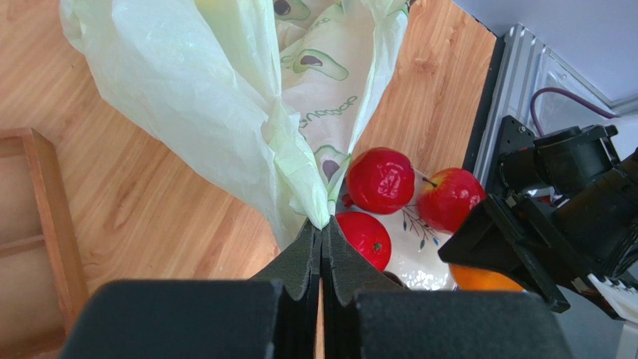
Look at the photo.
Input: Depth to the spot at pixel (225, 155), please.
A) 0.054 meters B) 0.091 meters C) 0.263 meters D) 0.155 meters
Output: D) 0.155 meters
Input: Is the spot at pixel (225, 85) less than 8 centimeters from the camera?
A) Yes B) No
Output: B) No
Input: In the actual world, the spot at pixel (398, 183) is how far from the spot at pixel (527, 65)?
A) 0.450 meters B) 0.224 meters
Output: A) 0.450 meters
